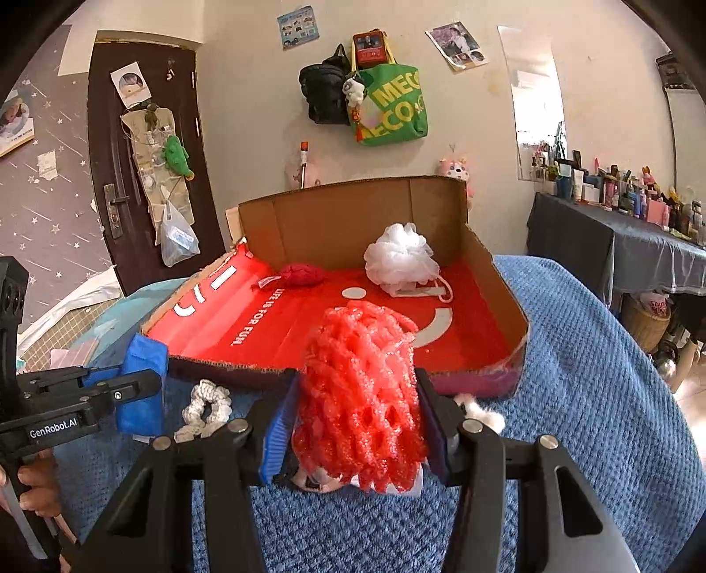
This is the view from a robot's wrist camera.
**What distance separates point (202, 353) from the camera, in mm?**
272 mm.

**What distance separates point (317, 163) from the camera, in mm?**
1217 mm.

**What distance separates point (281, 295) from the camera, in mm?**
380 mm.

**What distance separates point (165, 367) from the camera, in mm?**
161 mm.

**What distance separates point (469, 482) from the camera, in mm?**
53 mm.

